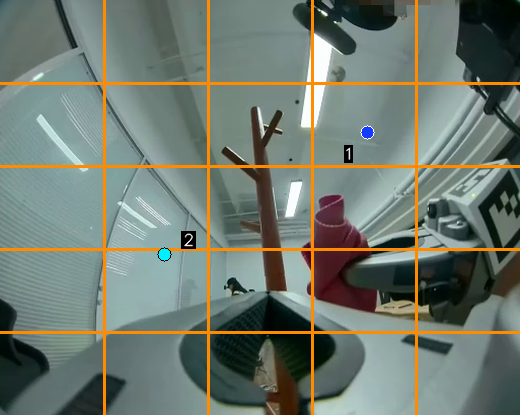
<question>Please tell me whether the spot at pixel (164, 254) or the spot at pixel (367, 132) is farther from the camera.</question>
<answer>the spot at pixel (367, 132)</answer>
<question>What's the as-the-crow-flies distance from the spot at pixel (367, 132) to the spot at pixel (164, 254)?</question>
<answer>about 2.99 m</answer>
